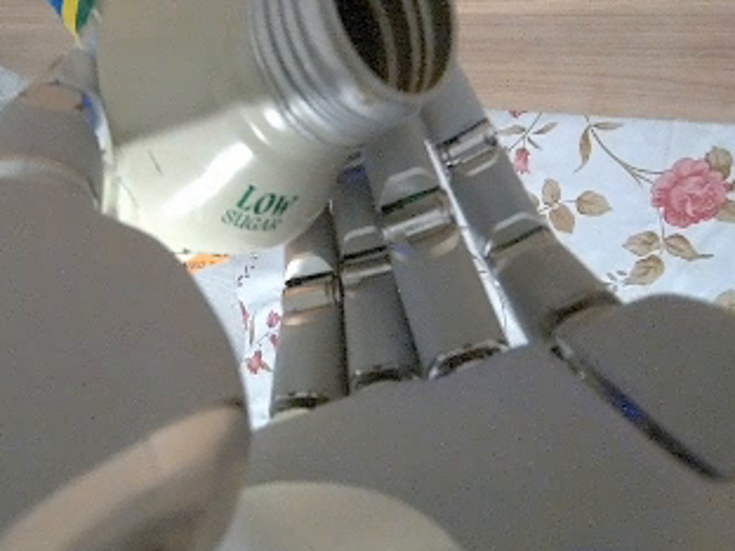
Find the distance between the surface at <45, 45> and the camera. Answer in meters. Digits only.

0.608

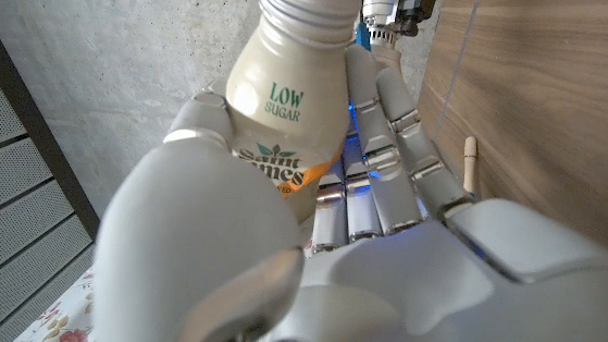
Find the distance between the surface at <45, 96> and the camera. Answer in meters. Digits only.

1.046

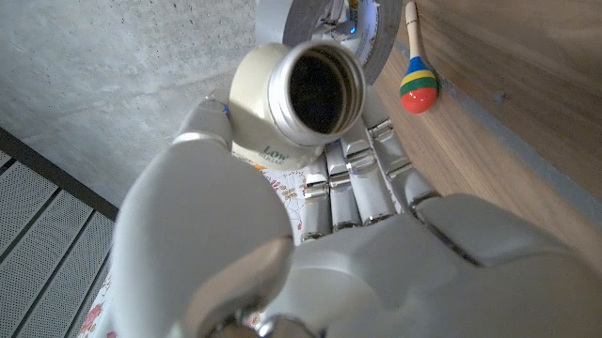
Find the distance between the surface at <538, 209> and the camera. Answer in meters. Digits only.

0.231

